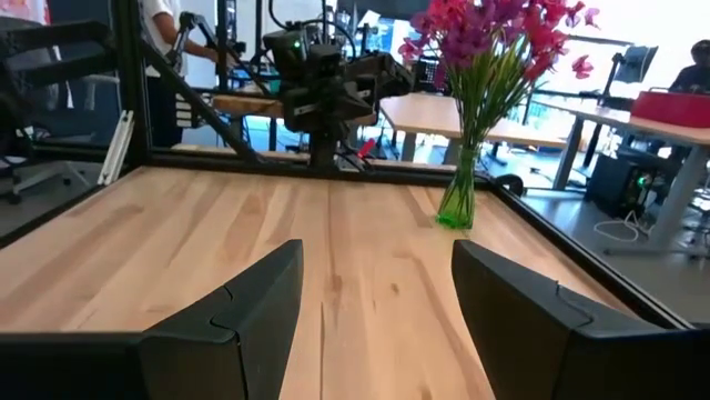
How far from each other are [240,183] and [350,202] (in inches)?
8.28

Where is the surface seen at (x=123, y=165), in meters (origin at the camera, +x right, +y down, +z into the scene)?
(-0.438, -0.060, 0.685)

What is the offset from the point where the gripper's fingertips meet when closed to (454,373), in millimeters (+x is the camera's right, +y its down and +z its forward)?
(75, 131, 195)

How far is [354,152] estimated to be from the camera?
0.777 m

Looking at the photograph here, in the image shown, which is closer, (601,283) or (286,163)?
(601,283)

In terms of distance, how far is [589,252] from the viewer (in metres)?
0.513

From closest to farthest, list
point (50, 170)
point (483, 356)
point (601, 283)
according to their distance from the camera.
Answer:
point (483, 356)
point (601, 283)
point (50, 170)

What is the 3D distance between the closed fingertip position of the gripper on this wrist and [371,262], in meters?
0.356

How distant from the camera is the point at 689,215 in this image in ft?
9.309

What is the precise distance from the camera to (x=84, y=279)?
369 mm

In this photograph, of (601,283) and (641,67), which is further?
(641,67)

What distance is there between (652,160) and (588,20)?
10.944ft

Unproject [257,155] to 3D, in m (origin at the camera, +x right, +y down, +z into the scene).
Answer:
(-0.193, -0.084, 0.733)

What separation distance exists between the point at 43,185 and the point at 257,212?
0.361 m

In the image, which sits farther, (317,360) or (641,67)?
(641,67)

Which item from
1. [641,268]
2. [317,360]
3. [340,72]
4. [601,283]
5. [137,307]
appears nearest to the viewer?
[317,360]

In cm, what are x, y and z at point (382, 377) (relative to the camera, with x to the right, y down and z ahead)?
(2.4, 14.7, 29.3)

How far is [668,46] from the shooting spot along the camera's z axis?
3.241 m

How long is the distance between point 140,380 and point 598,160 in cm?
408.3

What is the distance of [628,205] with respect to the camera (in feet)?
10.080

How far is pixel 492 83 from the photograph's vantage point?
0.492 metres

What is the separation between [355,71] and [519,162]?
3877mm

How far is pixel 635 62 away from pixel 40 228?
438.1 cm

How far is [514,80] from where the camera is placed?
48.0cm

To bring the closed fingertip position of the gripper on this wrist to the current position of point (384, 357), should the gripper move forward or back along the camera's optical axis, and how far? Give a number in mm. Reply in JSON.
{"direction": "forward", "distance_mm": 204}

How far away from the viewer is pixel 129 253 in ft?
1.378

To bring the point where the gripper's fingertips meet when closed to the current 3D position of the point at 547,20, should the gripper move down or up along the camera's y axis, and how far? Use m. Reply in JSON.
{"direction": "up", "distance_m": 0.226}
